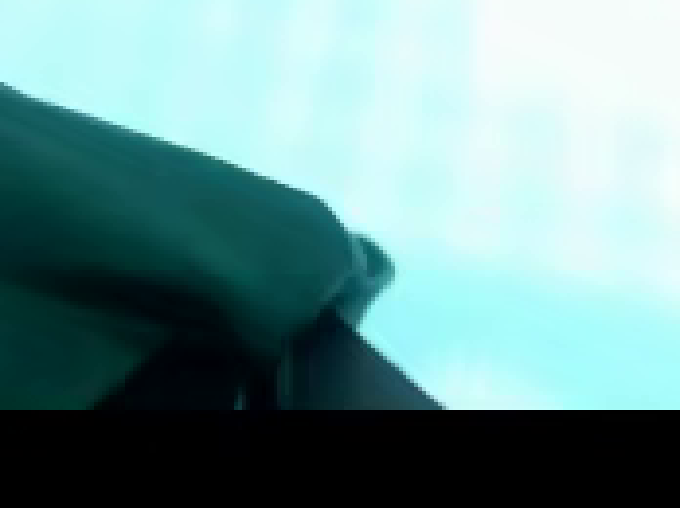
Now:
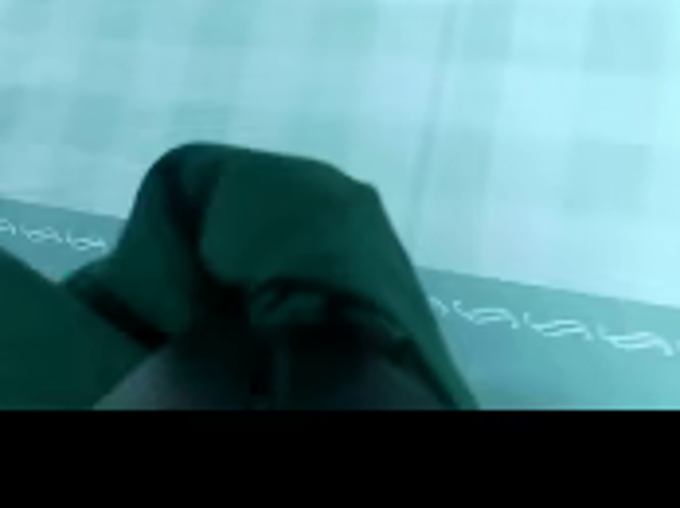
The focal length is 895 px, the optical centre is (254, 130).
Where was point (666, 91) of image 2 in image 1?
[366, 70]
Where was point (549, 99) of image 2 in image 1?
[295, 67]
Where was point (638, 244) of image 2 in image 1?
[344, 160]
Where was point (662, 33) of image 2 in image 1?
[366, 34]
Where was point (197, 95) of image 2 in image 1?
[38, 39]
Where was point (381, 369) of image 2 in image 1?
on the gripper
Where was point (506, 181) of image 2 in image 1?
[264, 117]
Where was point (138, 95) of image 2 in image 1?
out of view
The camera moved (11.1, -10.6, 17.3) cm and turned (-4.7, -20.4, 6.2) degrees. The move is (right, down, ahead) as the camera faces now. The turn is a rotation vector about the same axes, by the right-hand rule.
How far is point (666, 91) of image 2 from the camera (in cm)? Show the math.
Match in image 1: (366, 70)
Lens distortion: small
Corrected for the turn = (366, 70) rotated by (4.7, 20.4, -6.2) degrees = (710, -49)
Shift in y = -49 − 91 = -140 px
Pixels from centre = -49 − 130 = -179 px
Depth = (focal length × move down − pixels from centre × move ahead) / shift = (895 × (-10.6) − (-179) × 17.3) / (-140) = (-9487 − (-3096.7)) / (-140) = -6390.3 / (-140) = 45.6 cm
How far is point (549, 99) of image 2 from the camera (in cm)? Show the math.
Match in image 1: (295, 67)
Lens distortion: small
Corrected for the turn = (295, 67) rotated by (4.7, 20.4, -6.2) degrees = (624, -39)
Shift in y = -39 − 99 = -138 px
Pixels from centre = -39 − 130 = -169 px
Depth = (focal length × move down − pixels from centre × move ahead) / shift = (895 × (-10.6) − (-169) × 17.3) / (-138) = (-9487 − (-2923.7)) / (-138) = -6563.3 / (-138) = 47.6 cm
